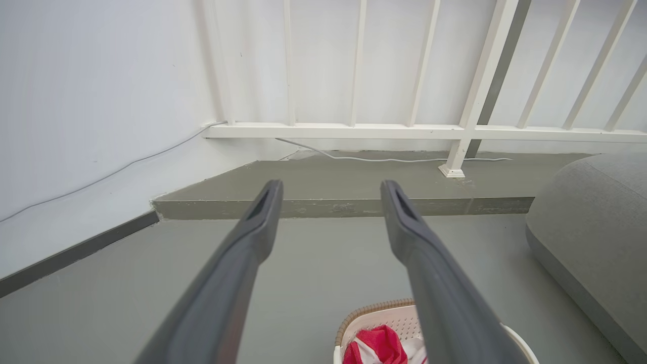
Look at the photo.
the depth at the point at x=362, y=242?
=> 70.0 cm
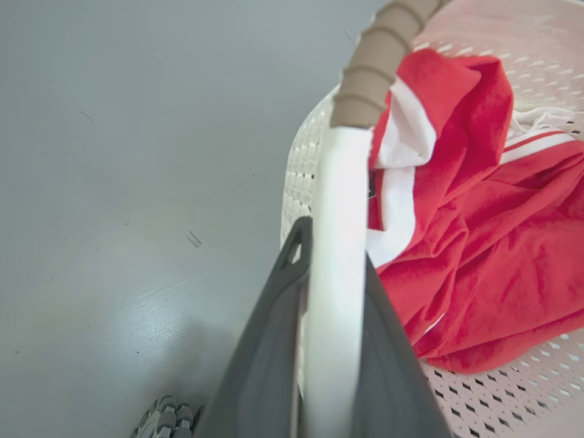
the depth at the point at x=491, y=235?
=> 17.8 cm
